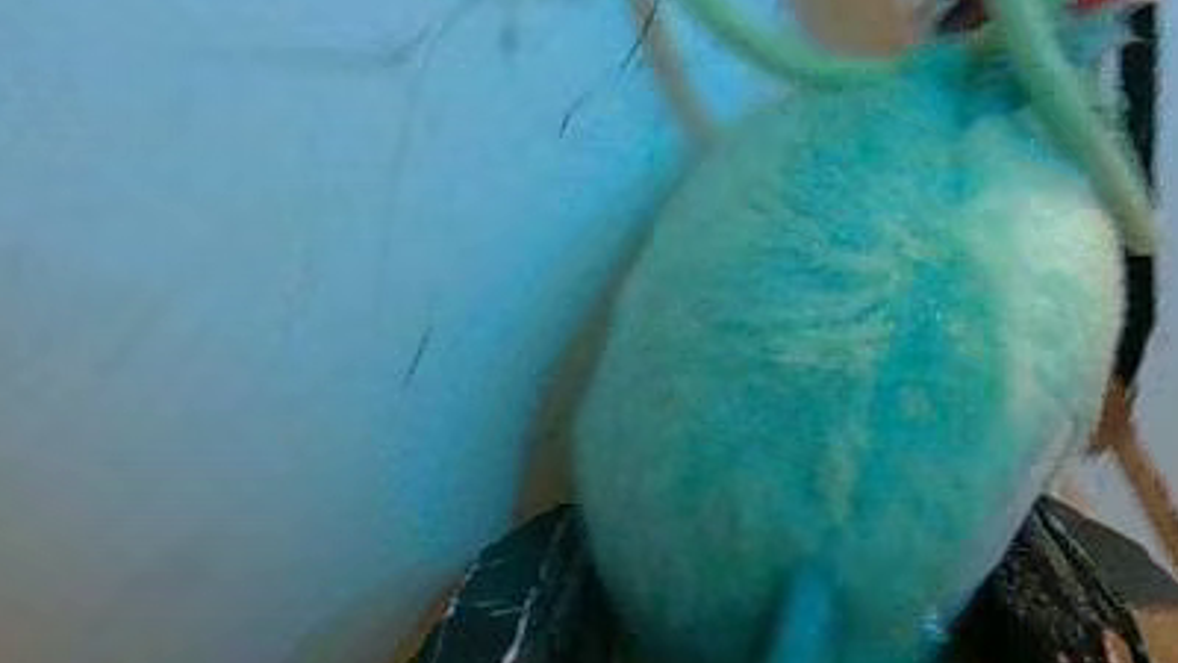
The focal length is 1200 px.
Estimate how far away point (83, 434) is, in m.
0.08
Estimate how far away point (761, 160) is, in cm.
8.8
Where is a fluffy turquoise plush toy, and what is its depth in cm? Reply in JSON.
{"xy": [852, 369], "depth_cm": 8.2}
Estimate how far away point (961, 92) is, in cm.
9.0
